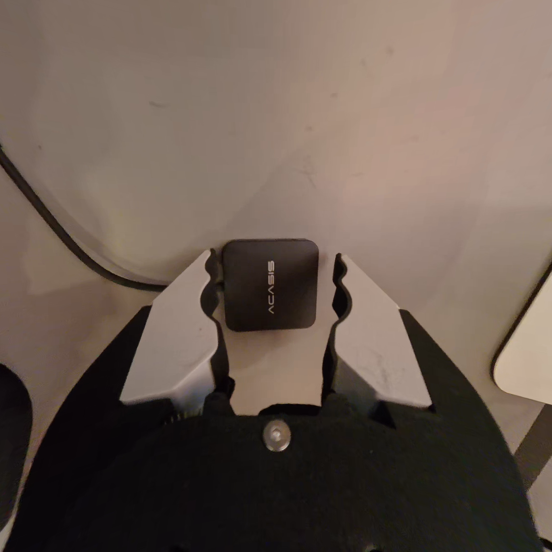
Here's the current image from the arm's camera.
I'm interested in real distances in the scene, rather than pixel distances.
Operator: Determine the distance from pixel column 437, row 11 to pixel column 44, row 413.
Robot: 360 mm
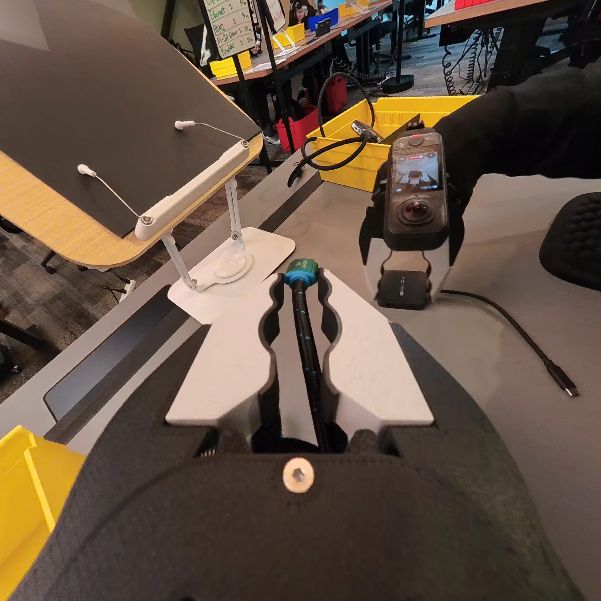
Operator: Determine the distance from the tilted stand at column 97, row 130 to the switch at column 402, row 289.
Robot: 427 mm
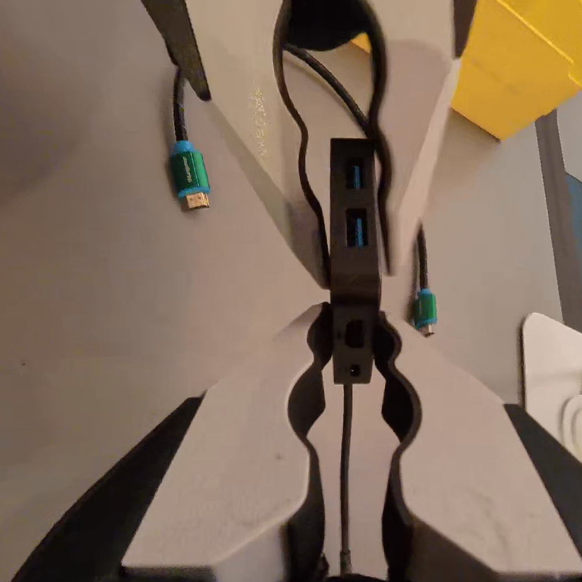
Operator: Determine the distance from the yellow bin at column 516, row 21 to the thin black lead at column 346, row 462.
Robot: 376 mm
